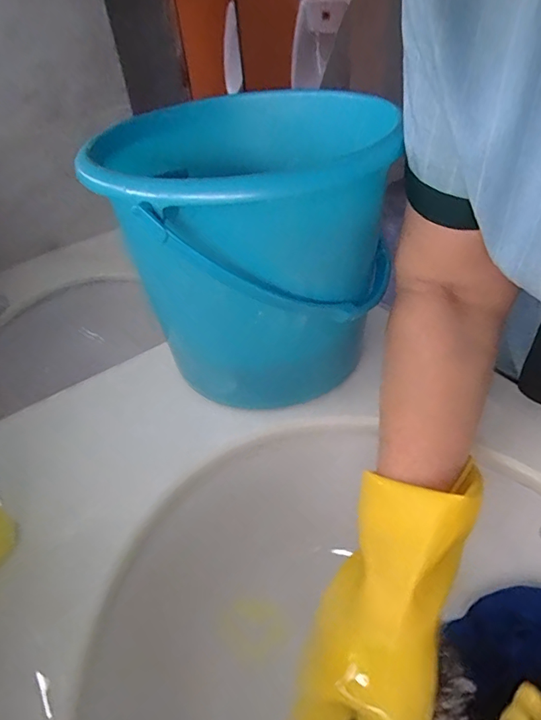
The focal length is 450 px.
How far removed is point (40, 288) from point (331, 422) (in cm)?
83.1

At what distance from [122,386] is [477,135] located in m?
0.411

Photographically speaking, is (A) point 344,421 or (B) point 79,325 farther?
(B) point 79,325

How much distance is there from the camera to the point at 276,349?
1.215 feet

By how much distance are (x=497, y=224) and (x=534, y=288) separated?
4.3cm

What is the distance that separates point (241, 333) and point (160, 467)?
0.243 m

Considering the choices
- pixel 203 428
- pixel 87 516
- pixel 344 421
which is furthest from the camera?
pixel 203 428

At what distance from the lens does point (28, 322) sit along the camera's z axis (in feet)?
3.127

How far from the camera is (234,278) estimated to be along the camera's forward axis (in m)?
0.310

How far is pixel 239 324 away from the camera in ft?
1.148

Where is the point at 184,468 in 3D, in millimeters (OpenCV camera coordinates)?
(-101, 127, 531)

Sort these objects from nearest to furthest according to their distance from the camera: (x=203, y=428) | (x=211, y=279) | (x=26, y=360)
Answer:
(x=211, y=279) < (x=203, y=428) < (x=26, y=360)

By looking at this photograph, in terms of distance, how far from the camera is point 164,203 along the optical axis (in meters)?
0.272

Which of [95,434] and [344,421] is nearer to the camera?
[344,421]

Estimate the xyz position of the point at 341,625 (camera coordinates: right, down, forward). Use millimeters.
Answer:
(41, 154, 263)

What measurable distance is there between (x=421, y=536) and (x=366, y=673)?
0.252 ft

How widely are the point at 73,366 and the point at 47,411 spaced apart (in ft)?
2.067

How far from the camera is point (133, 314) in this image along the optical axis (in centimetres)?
110.4

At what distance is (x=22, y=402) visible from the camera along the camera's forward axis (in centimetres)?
101.3

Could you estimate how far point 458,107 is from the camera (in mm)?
221

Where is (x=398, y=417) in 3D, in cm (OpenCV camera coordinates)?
(8.8, 3.9, 31.1)

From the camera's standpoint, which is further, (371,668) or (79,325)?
(79,325)

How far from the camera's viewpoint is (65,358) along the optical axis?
1033mm
